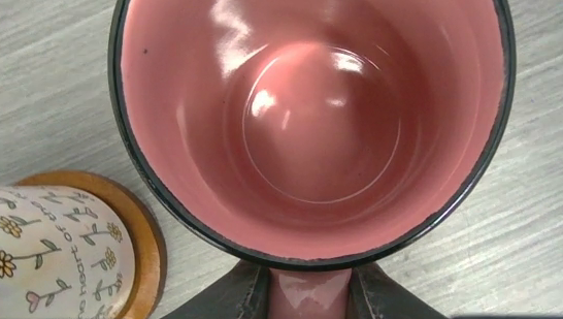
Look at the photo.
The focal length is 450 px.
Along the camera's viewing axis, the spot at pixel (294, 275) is 110 mm out.
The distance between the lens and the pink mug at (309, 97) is 146 mm.
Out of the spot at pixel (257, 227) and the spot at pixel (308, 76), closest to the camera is the spot at pixel (257, 227).
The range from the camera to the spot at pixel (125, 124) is 99 mm.
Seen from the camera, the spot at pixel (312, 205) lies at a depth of 143 mm.
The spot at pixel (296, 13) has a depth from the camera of 133 mm.
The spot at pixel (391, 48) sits 131 mm from the camera.
